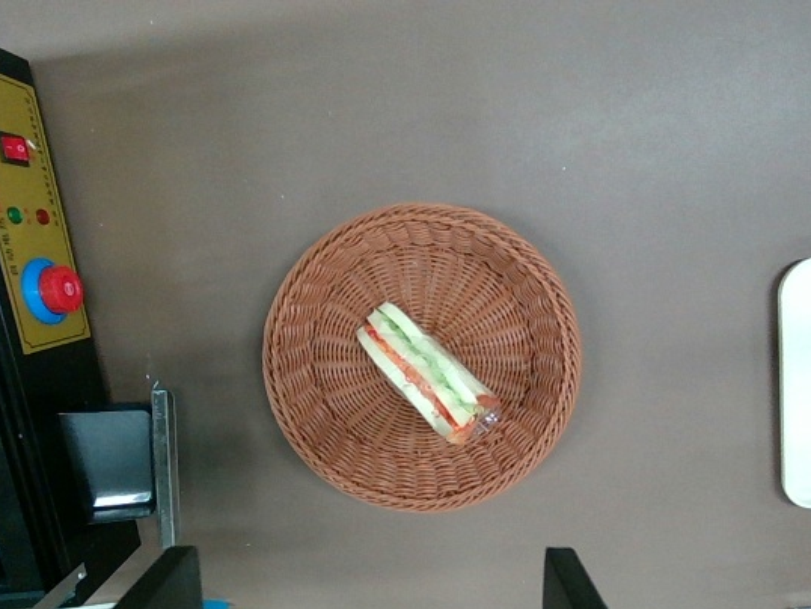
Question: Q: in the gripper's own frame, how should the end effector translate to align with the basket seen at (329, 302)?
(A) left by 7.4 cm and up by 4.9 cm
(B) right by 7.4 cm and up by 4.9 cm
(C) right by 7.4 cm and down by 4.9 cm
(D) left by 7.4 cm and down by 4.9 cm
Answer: (A)

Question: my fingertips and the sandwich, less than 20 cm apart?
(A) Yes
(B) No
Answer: (B)

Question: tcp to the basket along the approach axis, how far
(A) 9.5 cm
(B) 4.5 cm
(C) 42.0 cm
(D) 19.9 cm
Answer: (C)

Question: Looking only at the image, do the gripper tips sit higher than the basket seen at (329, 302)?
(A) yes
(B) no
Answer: (B)

